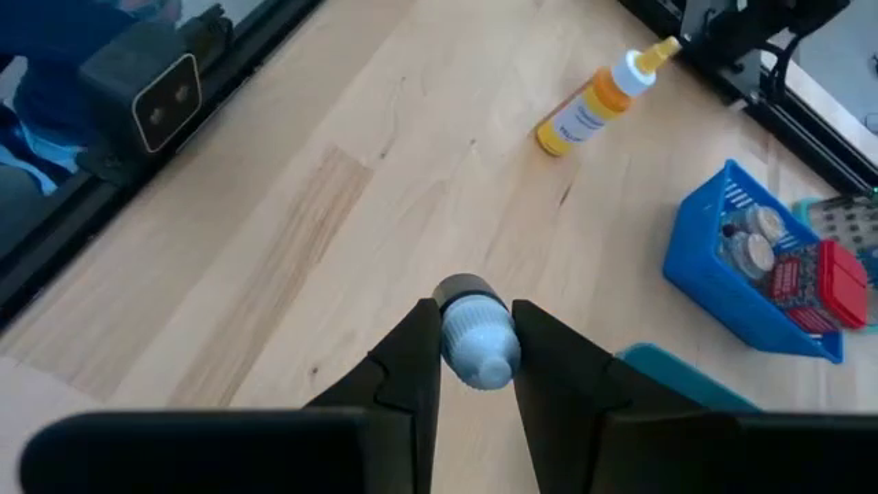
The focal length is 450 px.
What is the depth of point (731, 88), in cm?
50.1
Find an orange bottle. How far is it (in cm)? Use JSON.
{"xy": [590, 111], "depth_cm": 32.1}
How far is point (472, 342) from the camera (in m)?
0.088
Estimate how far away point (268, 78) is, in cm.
28.5
